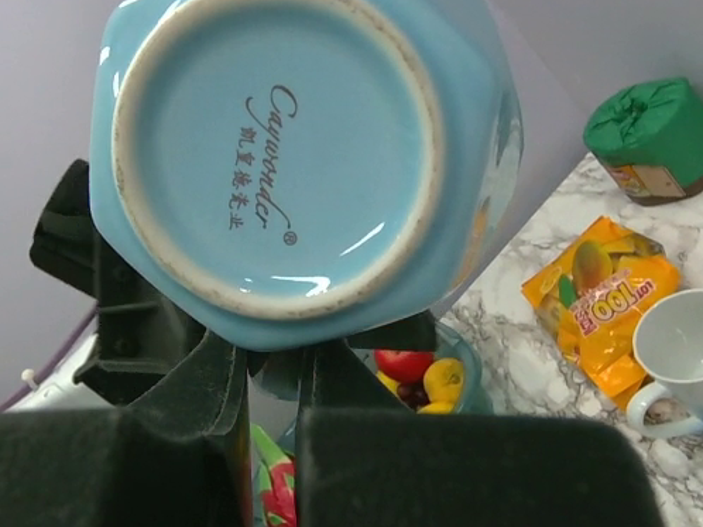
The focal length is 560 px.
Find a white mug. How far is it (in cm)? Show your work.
Pixel: (695, 335)
Edge pixels: (691, 290), (691, 433)
Size in the image = 433 - 290 = 143 px
Physical size: about 12.2 cm
Depth = focal length * physical size / size in the image = 560 * 12.2 / 143 = 47.8 cm
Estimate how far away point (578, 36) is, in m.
0.703
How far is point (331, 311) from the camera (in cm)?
8.2
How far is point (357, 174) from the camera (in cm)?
8.0
